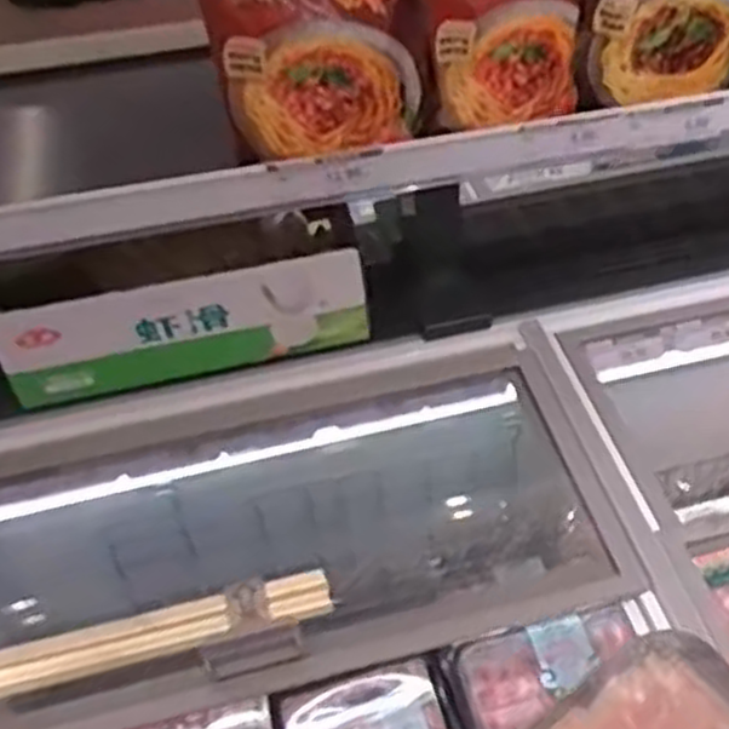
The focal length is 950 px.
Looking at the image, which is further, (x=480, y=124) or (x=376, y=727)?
(x=376, y=727)

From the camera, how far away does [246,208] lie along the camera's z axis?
85.1 cm

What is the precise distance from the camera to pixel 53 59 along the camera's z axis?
1.01m

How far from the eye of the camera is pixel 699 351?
109.2 centimetres

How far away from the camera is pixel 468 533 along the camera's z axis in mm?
1235

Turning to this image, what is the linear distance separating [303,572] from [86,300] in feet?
1.41

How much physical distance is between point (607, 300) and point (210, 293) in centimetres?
45.7

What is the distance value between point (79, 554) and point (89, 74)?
51.1cm

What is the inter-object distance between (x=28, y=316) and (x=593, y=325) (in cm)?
59.2

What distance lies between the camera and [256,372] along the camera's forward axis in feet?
3.37

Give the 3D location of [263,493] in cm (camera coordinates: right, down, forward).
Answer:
(-11.0, 14.4, 107.2)

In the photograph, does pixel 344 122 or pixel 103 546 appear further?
pixel 103 546

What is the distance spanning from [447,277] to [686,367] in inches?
11.94

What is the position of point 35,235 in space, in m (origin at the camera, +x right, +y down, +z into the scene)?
(-0.263, -0.103, 0.817)

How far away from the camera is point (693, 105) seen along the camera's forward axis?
884mm

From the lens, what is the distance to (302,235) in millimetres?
1102

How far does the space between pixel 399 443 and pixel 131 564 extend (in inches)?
13.08

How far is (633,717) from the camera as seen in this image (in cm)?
38.9

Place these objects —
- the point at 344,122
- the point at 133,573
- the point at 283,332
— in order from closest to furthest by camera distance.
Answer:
the point at 344,122 < the point at 283,332 < the point at 133,573

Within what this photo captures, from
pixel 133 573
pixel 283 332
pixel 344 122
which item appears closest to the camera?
pixel 344 122

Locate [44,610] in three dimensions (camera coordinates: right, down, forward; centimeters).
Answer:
(-36.5, 28.4, 113.4)

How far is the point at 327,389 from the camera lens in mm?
1021

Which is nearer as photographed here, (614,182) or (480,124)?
(480,124)
